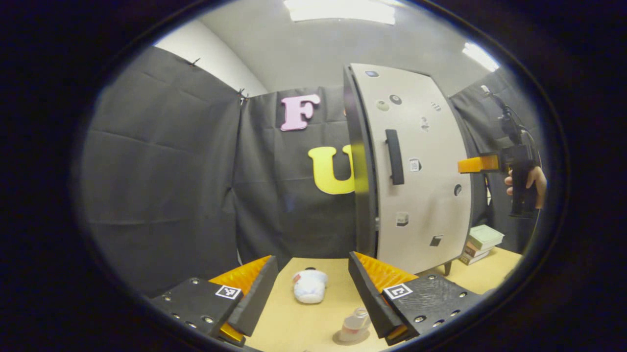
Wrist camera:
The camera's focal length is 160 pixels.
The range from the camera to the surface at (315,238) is 34.2 inches.
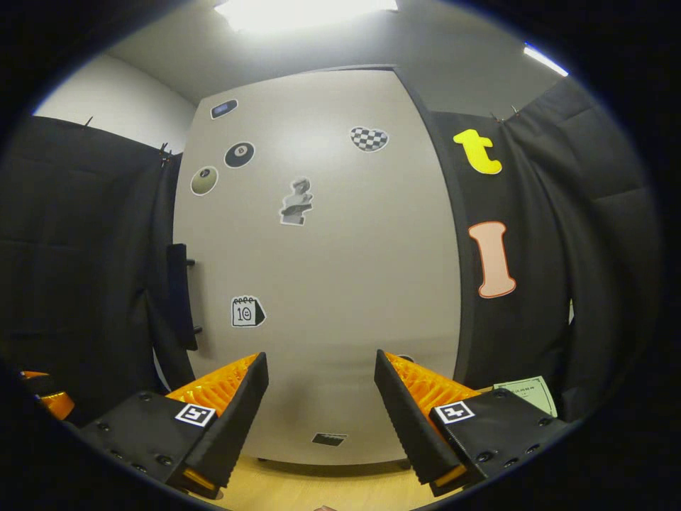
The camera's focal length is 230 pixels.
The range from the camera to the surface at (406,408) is 3.1 inches.
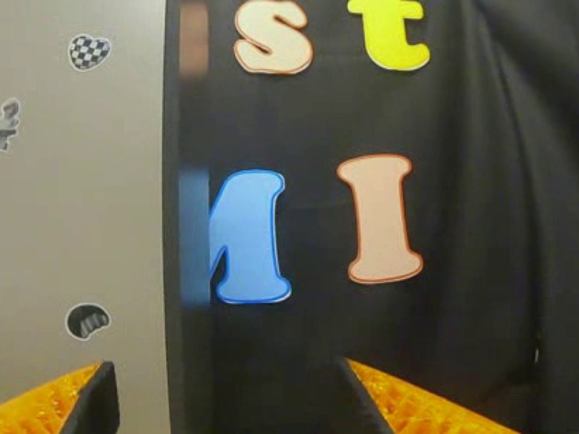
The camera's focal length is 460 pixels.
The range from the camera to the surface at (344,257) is 38.3 inches.
